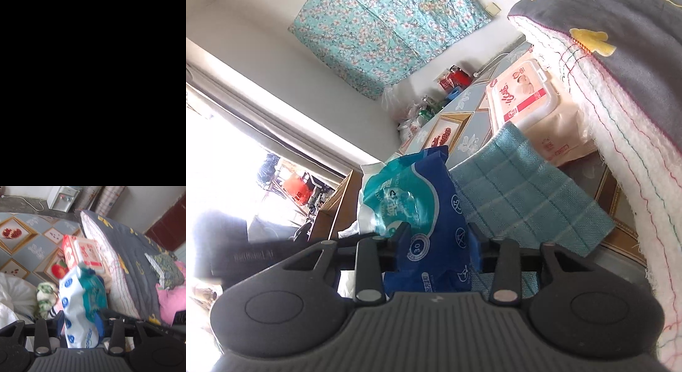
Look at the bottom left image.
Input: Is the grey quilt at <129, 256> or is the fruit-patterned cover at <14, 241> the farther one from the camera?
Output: That would be the grey quilt.
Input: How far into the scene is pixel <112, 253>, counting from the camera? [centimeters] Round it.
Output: Somewhere near 37 centimeters.
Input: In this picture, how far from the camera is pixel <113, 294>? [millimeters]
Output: 347 millimeters.
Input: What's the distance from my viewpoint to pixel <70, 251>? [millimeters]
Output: Somewhere near 327 millimeters.
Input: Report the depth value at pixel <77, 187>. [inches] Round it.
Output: 48 inches, roughly.
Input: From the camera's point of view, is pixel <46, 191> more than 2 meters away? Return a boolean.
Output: False
